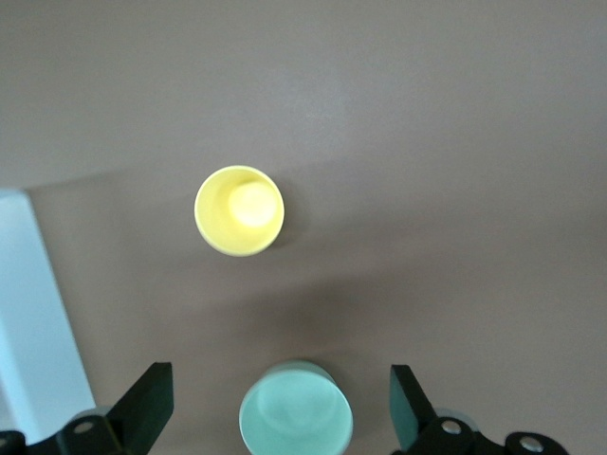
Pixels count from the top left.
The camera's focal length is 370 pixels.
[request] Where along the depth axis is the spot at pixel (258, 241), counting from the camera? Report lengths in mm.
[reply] 367mm
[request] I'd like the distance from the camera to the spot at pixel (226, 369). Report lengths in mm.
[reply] 428mm
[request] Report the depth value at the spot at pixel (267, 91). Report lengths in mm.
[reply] 368mm
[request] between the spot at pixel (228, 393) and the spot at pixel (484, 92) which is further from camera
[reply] the spot at pixel (228, 393)
